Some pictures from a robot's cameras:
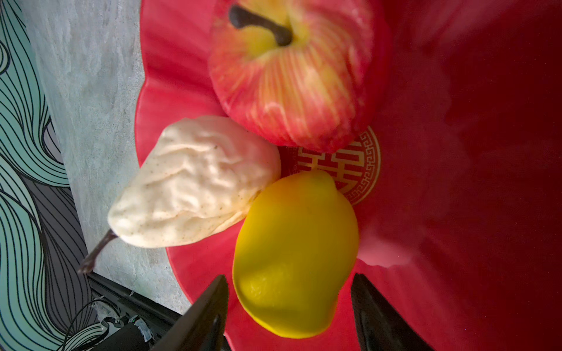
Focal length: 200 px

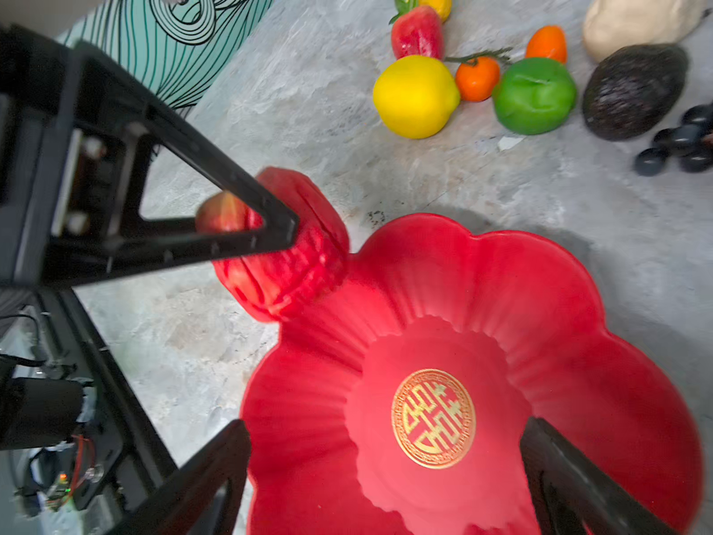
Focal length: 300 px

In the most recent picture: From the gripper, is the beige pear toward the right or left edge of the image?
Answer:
Right
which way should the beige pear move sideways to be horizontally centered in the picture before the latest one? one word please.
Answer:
Right
